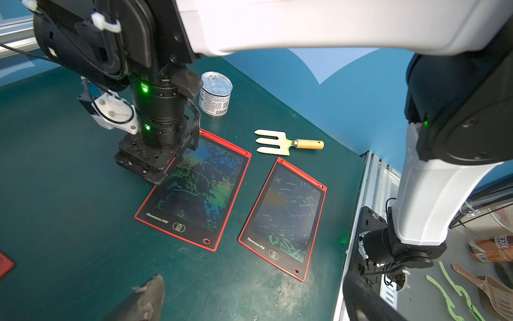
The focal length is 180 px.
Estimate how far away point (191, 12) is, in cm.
11.3
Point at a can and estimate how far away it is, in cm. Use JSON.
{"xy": [216, 89], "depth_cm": 39.8}
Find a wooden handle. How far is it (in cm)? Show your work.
Pixel: (305, 144)
Edges: (294, 143), (324, 145)
Span in the image = √((324 − 294)² + (145 − 143)²) = 30 px
Physical span ≈ 8.5 cm
Depth = focal length × physical span / span in the image = 180 × 8.5 / 30 = 51.0 cm
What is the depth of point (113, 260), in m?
0.258
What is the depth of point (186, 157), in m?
0.367
